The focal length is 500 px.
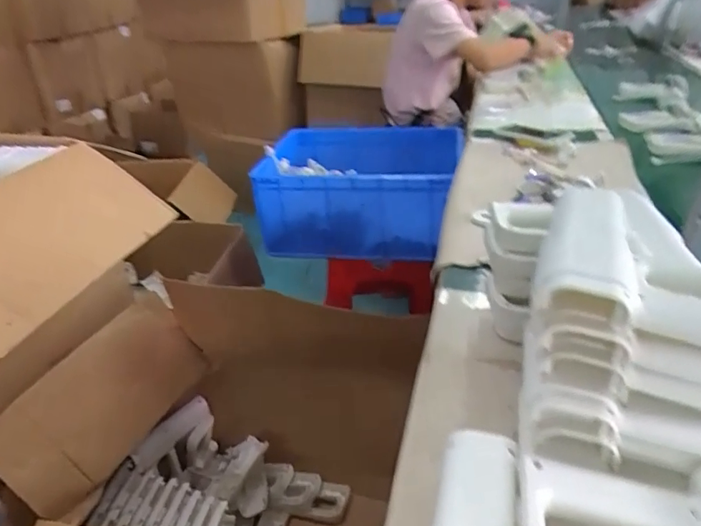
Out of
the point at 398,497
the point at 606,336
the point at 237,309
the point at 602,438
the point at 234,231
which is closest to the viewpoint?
the point at 606,336

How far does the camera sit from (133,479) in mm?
1057

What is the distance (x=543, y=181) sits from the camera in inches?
38.88

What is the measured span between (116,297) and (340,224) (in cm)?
54.9

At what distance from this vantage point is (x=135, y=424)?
100.3 cm

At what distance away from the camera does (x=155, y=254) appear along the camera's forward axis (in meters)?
1.714

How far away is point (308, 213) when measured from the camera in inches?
49.79

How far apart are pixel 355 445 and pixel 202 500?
15.13 inches

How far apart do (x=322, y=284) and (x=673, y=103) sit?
1063 mm

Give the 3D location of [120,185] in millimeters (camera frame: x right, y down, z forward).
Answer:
(-409, -138, 895)

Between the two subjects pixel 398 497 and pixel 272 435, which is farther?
pixel 272 435

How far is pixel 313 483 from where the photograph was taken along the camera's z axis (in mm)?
1245

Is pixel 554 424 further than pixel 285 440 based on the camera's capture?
No

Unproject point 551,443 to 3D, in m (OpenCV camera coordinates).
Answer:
(0.159, 0.142, 0.397)

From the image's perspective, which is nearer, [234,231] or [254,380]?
[254,380]

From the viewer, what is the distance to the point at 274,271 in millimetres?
1441

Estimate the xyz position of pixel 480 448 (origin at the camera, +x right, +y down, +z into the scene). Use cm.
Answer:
(10.7, 15.3, 41.4)

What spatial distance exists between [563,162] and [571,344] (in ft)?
2.632

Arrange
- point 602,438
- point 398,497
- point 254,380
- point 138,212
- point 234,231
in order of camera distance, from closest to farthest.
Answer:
point 602,438, point 398,497, point 138,212, point 254,380, point 234,231

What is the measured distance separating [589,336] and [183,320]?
0.949 meters

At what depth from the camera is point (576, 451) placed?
393 millimetres

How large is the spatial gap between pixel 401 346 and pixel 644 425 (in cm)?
64.7

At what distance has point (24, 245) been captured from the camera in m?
0.926
